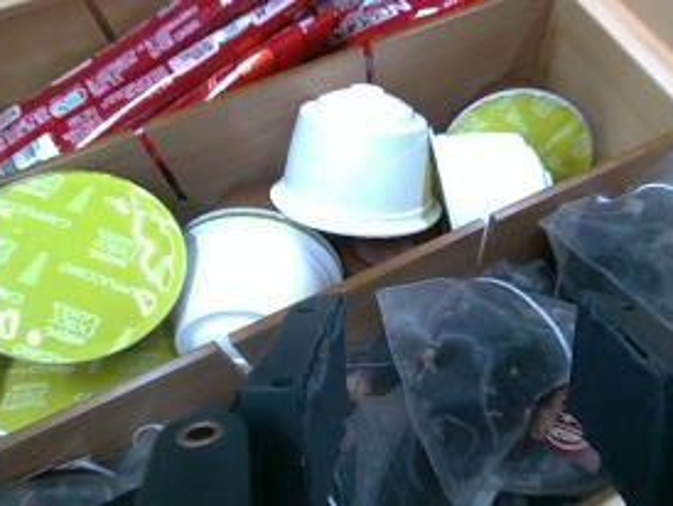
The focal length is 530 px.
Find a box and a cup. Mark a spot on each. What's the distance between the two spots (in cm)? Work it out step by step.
Box: pixel (669, 72), depth ≈ 15.4 cm
Cup: pixel (352, 190), depth ≈ 14.7 cm
Gap across the image ≈ 9.8 cm
Depth gap = 15.4 − 14.7 = 0.7 cm
Straight-line distance = √(gap across the image² + depth gap²) = √(9.8² + 0.7²) = 9.8 cm
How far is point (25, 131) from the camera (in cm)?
17.5
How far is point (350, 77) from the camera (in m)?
0.163
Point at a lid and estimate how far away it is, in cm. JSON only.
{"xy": [65, 254], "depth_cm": 13.3}
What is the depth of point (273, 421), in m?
0.069
